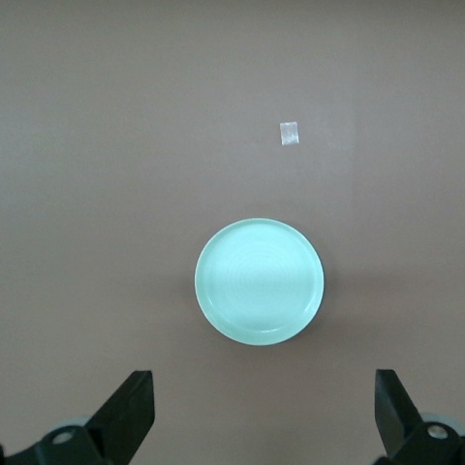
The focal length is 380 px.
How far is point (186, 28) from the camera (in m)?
0.514
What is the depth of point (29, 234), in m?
0.554
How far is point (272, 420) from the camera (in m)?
0.584
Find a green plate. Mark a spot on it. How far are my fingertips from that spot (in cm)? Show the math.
Where the fingertips would meet: at (265, 378), depth ≈ 16.4 cm
Green plate: at (259, 270), depth ≈ 55.2 cm
Ahead = object depth - fingertip depth = 55.2 - 16.4 = 38.8 cm
Right of the fingertips ≈ -3.3 cm
Down from the fingertips ≈ -1.2 cm
Total distance = sqrt(ahead^2 + right^2 + down^2) = sqrt(38.8^2 + (-3.3)^2 + (-1.2)^2) = 39.0 cm
